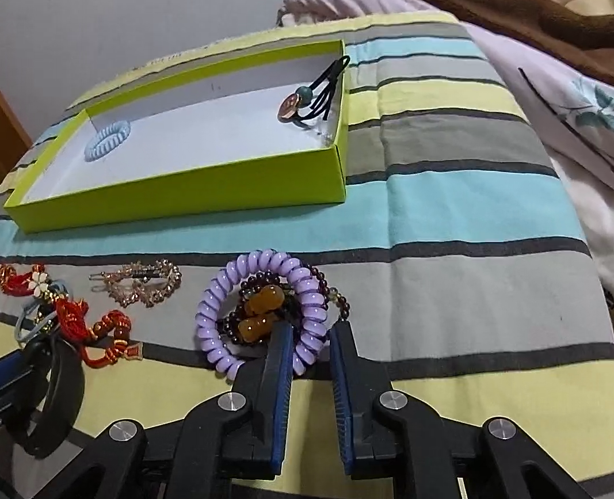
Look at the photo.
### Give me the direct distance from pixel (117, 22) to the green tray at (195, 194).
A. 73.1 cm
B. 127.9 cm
B. 127.9 cm

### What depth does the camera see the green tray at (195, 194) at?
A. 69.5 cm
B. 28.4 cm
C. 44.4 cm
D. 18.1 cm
D. 18.1 cm

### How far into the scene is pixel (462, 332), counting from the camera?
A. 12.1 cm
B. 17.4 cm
A. 12.1 cm

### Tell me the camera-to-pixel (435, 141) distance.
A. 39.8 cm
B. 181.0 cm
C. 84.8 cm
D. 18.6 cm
D. 18.6 cm

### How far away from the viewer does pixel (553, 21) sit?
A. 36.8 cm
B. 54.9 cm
A. 36.8 cm

